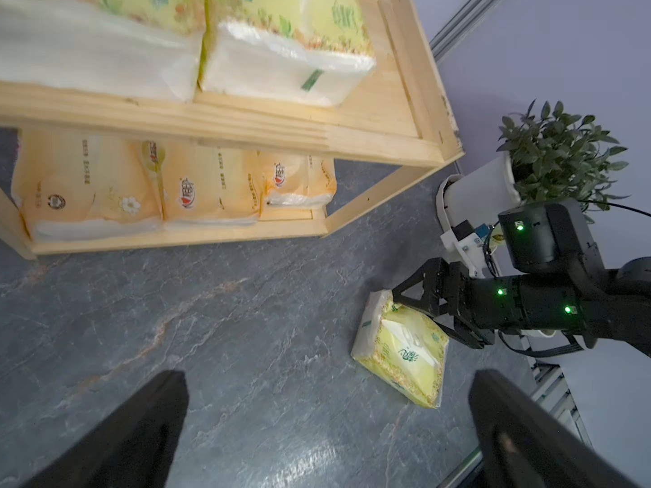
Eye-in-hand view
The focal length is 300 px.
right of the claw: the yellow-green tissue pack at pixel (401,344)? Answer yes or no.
yes

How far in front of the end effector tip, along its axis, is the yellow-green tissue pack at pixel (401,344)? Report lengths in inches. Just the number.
8.4

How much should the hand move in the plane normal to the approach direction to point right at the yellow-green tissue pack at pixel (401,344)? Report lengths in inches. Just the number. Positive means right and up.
[4.0, -9.0]

